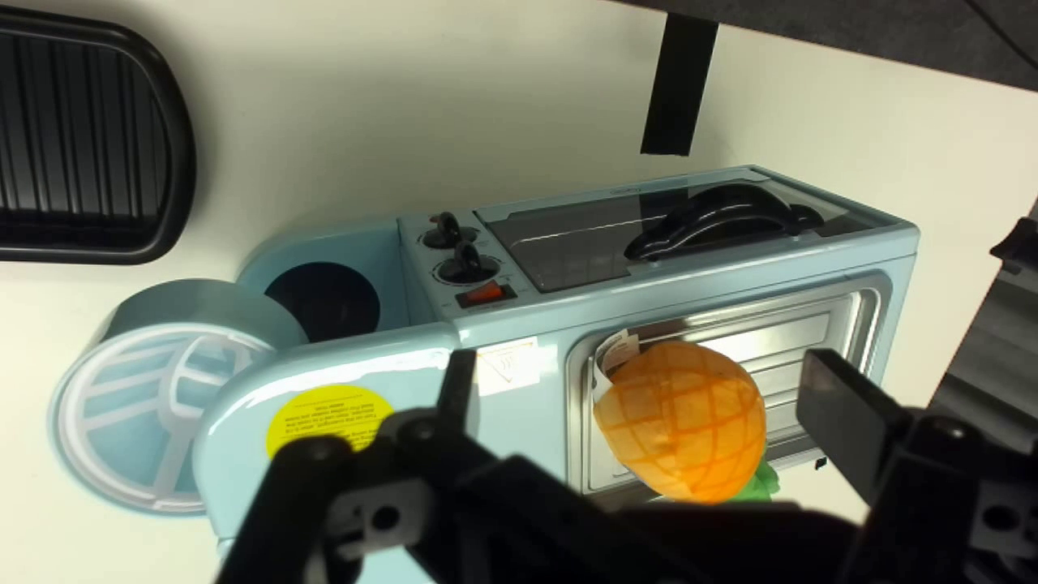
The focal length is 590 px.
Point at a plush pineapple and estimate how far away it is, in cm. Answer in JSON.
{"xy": [686, 422], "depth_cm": 30.3}
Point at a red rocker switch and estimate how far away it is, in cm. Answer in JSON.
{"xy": [485, 293], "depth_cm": 32.9}
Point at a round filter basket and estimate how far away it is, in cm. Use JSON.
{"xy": [171, 422], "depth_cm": 34.3}
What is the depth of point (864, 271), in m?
0.372
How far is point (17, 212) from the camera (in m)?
0.404
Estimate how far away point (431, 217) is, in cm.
47.1
